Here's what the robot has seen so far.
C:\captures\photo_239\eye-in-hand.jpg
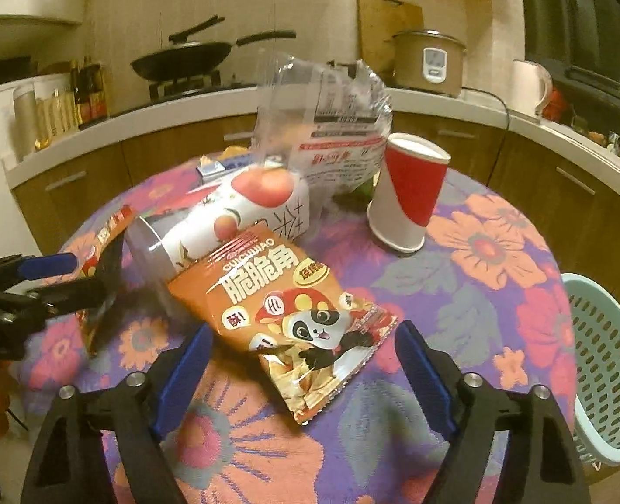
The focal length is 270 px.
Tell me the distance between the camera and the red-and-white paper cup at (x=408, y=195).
18.4 centimeters
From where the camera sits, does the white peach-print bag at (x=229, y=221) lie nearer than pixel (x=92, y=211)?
yes
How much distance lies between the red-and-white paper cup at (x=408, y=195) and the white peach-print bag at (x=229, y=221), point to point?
12.5 centimeters
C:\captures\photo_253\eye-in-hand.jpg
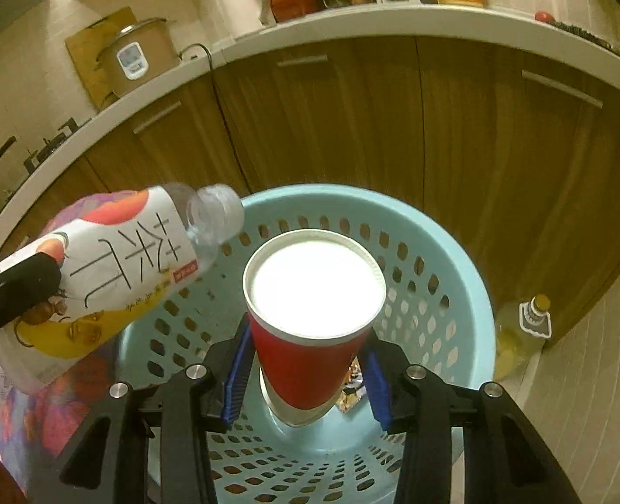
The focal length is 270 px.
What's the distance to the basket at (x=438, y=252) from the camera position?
17.1 centimeters
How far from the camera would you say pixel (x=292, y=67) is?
50.6 centimeters
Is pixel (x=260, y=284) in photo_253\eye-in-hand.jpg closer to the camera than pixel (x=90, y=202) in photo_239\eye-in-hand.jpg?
yes
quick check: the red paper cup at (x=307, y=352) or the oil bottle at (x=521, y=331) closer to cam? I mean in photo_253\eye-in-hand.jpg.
the red paper cup
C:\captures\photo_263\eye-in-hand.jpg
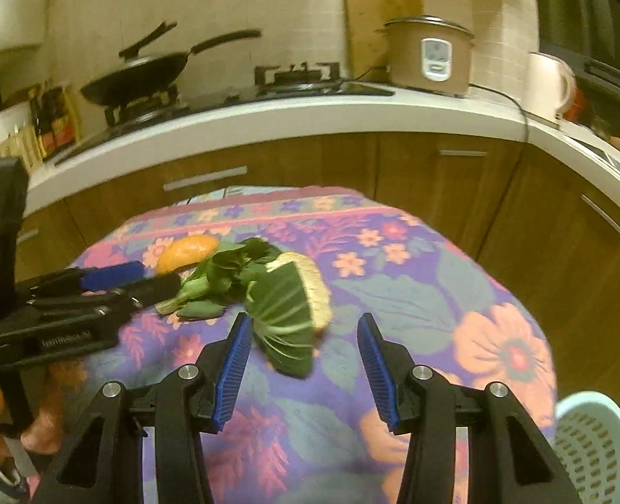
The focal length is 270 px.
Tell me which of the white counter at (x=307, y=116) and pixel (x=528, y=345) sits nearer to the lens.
pixel (x=528, y=345)
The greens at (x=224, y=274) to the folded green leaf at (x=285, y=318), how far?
7.4 centimeters
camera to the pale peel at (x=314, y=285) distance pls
20.3 centimeters
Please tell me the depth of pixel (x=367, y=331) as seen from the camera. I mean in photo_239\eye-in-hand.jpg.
14.2 centimeters
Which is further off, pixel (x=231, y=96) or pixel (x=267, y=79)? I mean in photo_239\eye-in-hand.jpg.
pixel (x=231, y=96)
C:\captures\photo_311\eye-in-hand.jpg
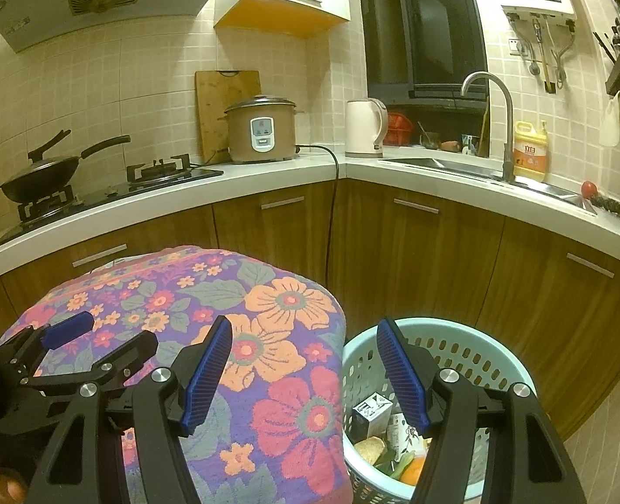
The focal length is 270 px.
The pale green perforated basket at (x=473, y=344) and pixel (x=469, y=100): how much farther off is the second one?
59.8 centimeters
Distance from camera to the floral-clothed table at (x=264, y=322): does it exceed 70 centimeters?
no
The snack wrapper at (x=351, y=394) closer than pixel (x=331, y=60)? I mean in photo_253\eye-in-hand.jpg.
yes
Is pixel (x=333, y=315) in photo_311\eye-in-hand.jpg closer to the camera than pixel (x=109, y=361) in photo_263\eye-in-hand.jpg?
no
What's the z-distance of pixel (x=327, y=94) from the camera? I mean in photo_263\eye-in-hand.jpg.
43.6 centimeters
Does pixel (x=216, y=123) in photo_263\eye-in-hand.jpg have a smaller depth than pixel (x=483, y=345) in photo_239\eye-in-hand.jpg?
no
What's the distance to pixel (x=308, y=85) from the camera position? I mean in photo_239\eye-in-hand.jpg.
11.7 centimeters
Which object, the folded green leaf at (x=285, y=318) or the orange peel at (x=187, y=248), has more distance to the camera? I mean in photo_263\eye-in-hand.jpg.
the orange peel
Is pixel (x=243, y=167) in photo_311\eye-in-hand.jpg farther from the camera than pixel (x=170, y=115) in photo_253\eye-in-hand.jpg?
yes
